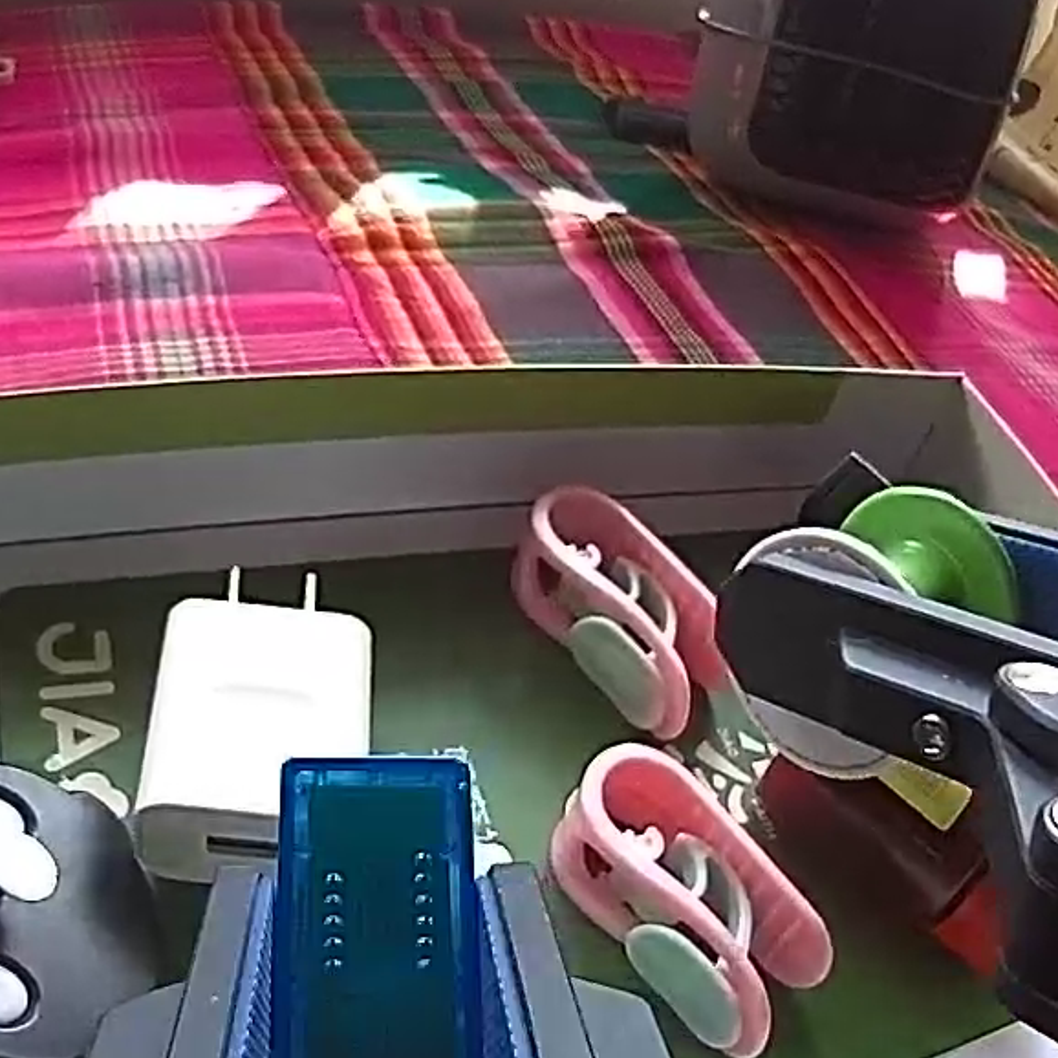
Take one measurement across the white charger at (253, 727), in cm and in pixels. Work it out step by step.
True span ≈ 3.2 cm
Edges: (150, 713), (368, 744)
Span in pixels = sqrt((368 - 150)^2 + (744 - 713)^2) = 220 px
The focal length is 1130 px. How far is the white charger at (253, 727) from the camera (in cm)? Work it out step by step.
Depth = focal length * true span / span in pixels = 1130 * 3.2 / 220 = 16.4 cm
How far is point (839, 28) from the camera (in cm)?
30.6
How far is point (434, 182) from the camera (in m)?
0.322
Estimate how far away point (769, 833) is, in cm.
18.2
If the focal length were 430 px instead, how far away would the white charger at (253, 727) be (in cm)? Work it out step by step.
Depth = focal length * true span / span in pixels = 430 * 3.2 / 220 = 6.3 cm
